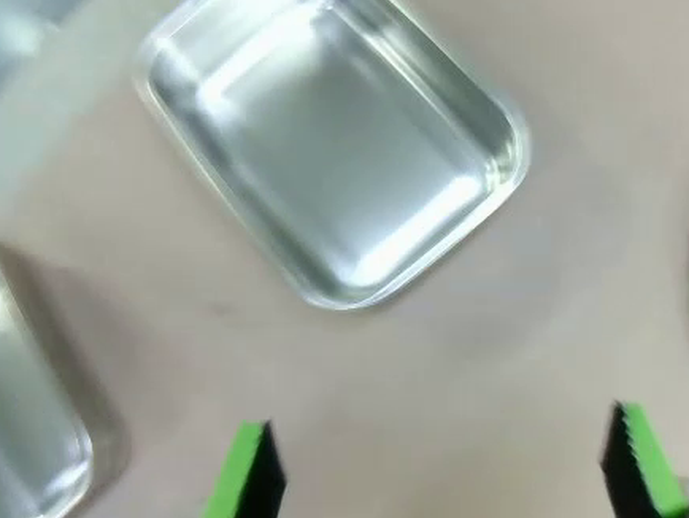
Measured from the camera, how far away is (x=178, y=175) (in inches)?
13.13

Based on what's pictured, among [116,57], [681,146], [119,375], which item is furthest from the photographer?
[116,57]

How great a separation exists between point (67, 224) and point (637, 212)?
0.343m

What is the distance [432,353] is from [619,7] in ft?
0.780

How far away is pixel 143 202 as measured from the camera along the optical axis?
33.5 centimetres

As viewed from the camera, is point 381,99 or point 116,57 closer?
point 381,99

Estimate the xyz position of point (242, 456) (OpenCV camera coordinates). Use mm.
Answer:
(-23, 44, 122)

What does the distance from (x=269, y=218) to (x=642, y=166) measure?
208mm

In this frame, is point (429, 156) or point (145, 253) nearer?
point (429, 156)

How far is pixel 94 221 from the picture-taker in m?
0.340

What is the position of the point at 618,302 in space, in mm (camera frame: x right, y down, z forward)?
(144, 23, 280)

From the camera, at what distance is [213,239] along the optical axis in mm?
324

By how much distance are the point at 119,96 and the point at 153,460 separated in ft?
0.749

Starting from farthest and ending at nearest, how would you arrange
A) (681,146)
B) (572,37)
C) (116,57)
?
(116,57) → (572,37) → (681,146)

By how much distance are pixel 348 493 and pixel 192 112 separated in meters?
0.228

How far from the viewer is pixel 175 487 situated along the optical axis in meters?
0.310

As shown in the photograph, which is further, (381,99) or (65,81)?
(65,81)

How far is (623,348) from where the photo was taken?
276mm

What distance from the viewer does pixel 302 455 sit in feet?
0.982

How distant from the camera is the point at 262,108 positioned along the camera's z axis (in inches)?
12.77

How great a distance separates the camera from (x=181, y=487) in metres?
0.309

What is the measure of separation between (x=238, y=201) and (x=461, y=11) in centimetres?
17.5

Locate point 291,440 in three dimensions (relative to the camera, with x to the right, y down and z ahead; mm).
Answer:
(-30, 98, 301)
